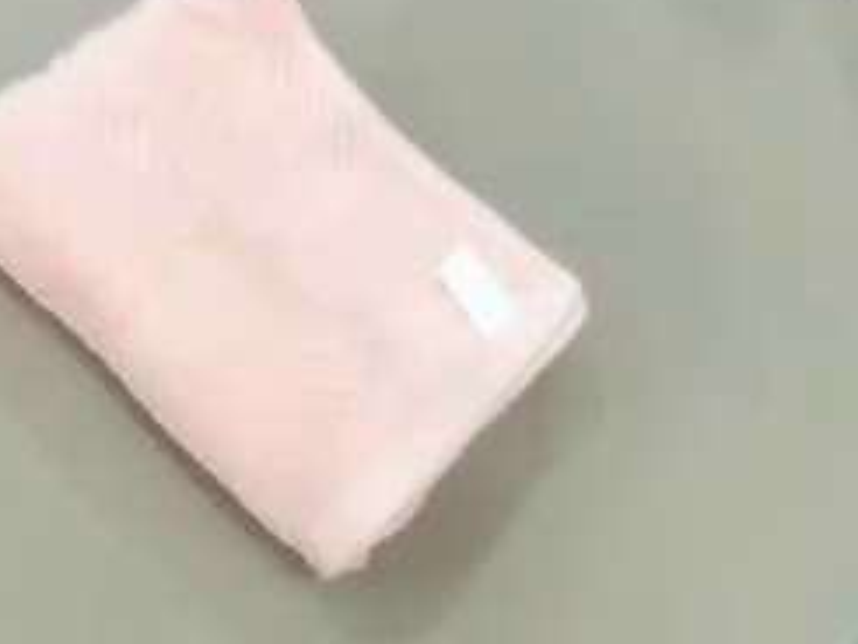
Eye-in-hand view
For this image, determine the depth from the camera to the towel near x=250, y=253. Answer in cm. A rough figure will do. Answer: I'd say 52 cm.
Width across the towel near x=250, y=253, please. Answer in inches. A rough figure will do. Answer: 10 in wide.
